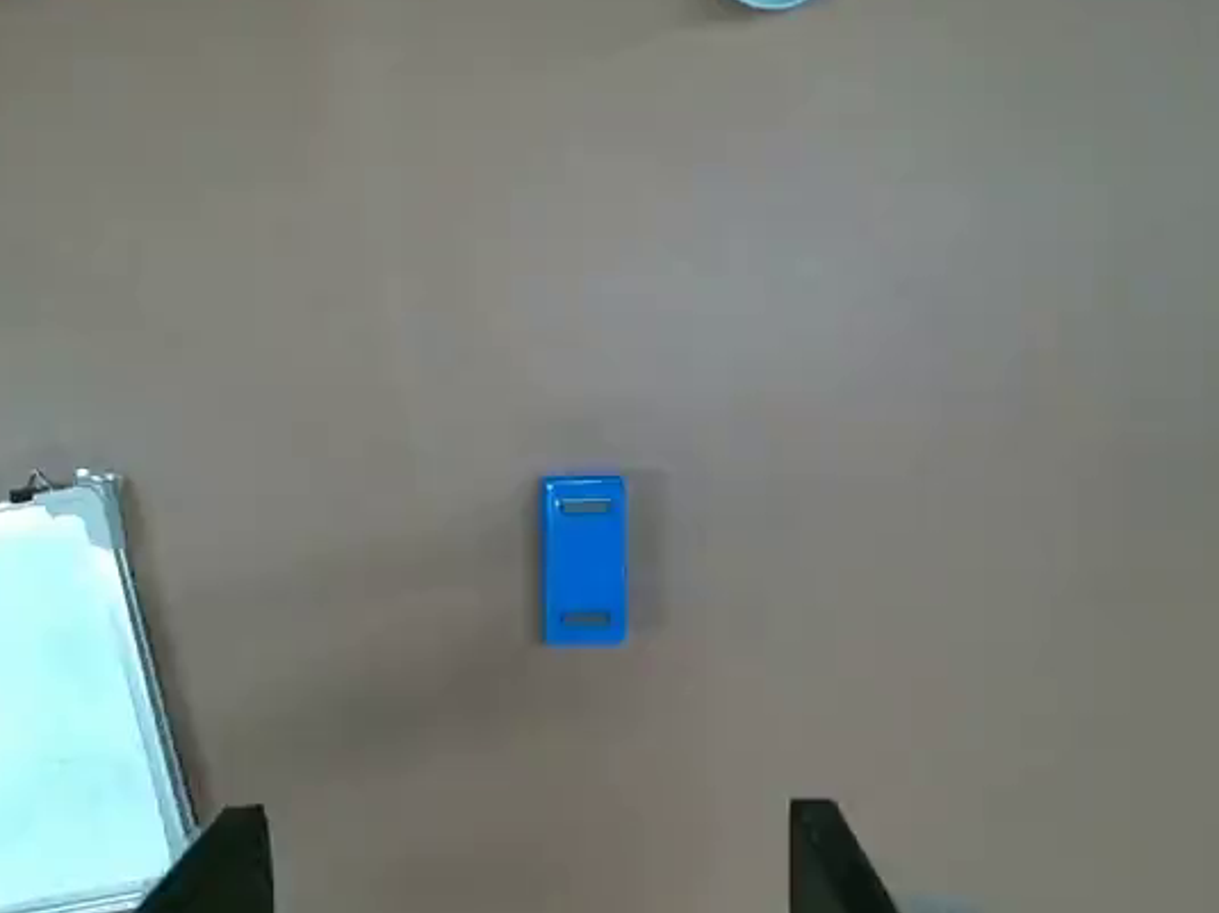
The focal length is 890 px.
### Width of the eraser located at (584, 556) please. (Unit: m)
About 0.053 m

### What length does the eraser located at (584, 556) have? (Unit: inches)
About 4.3 in

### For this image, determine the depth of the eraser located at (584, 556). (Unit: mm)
About 558 mm

